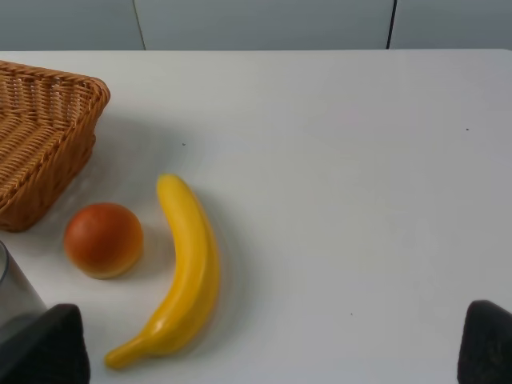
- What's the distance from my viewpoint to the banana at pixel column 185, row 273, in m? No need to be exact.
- ~0.39 meters
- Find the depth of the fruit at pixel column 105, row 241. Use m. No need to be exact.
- ~0.40 meters
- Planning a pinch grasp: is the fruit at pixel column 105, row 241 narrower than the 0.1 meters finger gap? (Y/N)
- Y
